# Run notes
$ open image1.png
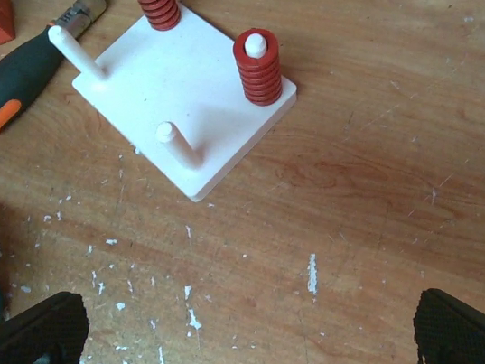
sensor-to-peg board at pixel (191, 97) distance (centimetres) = 28.6
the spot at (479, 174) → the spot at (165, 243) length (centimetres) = 23.5
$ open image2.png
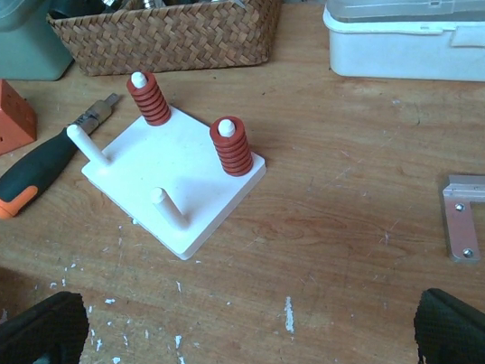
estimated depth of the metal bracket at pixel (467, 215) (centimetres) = 28.1
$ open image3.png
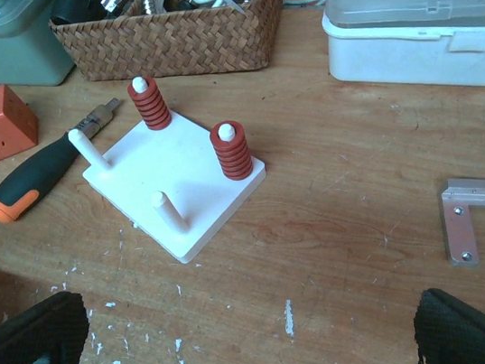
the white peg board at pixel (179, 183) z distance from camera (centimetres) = 34.6
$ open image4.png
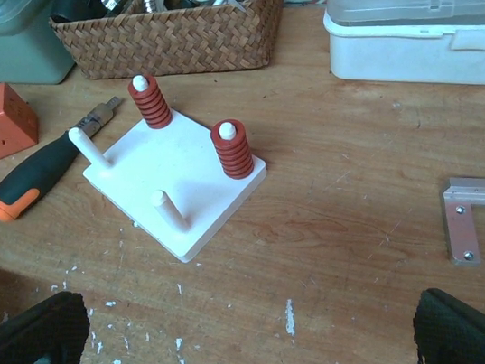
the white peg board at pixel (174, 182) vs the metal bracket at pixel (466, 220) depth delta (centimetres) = 6.6
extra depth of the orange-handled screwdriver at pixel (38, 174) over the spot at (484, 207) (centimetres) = 7.5
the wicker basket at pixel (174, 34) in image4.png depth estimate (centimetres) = 39.8
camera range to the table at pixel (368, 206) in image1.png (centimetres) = 25.3
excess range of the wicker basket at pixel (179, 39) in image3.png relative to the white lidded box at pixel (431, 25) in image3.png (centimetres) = 8.3
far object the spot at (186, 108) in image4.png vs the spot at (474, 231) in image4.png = spot at (186, 108) in image4.png
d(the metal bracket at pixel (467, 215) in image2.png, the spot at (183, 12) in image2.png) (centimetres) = 33.7
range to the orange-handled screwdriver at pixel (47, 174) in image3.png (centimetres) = 37.4
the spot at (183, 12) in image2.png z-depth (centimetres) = 37.6
